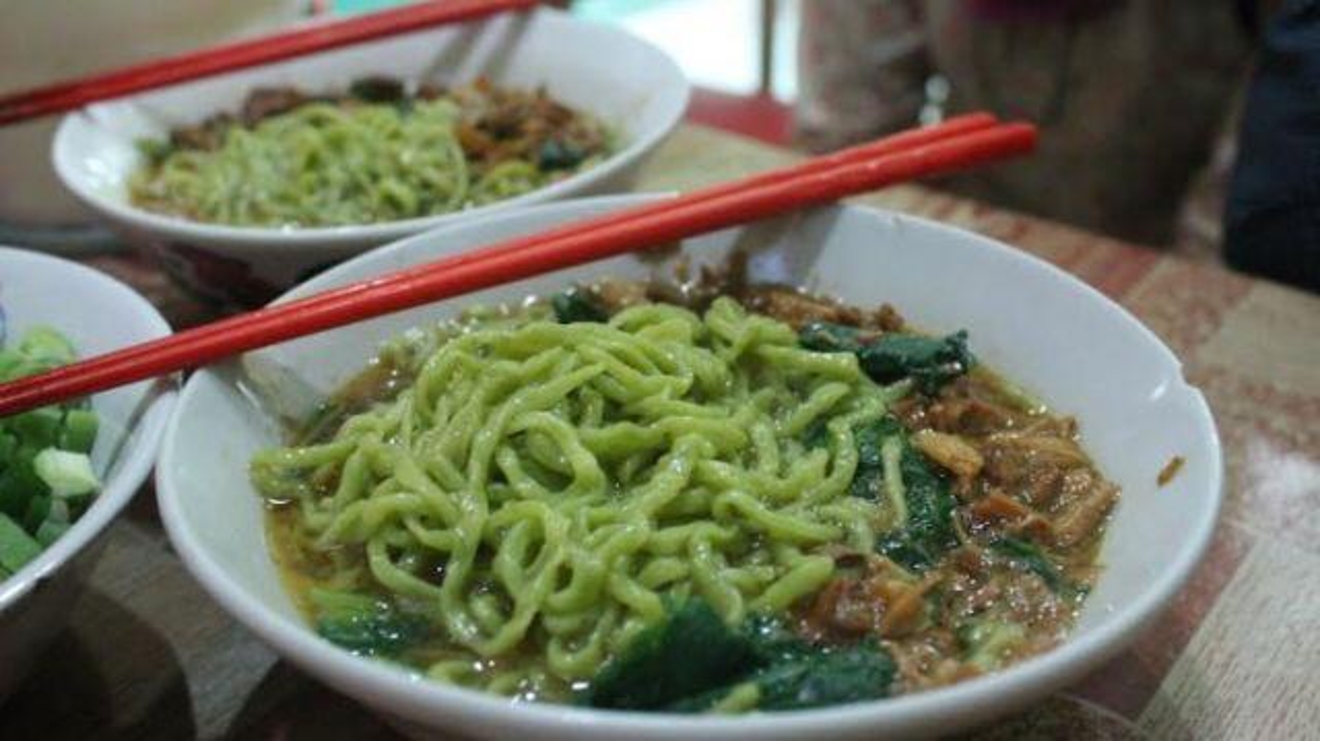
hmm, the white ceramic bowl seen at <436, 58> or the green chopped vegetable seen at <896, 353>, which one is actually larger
The bigger of the two, the white ceramic bowl seen at <436, 58> or the green chopped vegetable seen at <896, 353>, is the white ceramic bowl.
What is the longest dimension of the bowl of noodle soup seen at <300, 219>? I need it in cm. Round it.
End to end, the bowl of noodle soup seen at <300, 219> spans about 16 centimetres.
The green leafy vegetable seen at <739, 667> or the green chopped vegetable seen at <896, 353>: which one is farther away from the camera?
Between the green leafy vegetable seen at <739, 667> and the green chopped vegetable seen at <896, 353>, the more distant from the lens is the green chopped vegetable.
